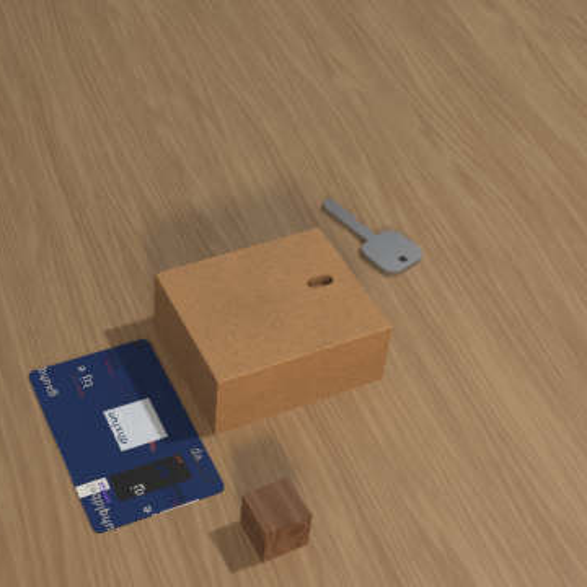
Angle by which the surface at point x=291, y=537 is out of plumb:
0°
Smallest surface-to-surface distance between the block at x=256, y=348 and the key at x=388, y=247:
2.9 centimetres
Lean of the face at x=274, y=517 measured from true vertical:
90°
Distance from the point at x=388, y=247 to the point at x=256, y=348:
11.7 centimetres
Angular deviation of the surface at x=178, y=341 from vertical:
0°
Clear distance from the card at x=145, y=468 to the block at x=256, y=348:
0.6 centimetres
